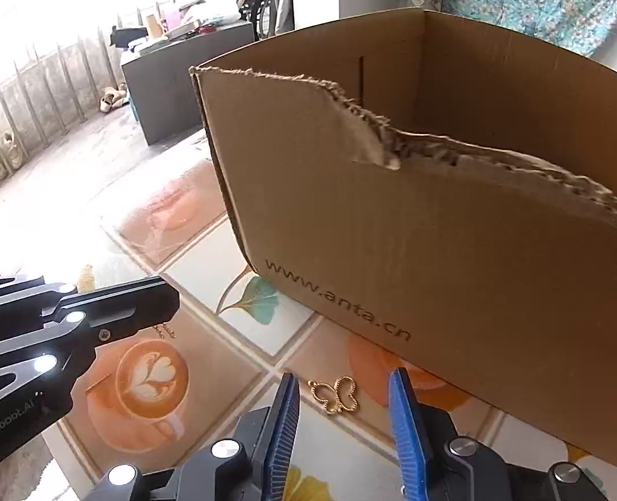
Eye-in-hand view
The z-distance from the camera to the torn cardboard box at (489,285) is 3.7 inches.
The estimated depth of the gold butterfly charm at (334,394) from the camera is 5.7 inches.
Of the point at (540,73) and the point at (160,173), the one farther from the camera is the point at (160,173).
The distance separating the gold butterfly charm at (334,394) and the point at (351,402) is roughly 0.3 inches.
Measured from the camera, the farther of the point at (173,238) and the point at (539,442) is the point at (173,238).
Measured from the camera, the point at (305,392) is 5.8 inches away.
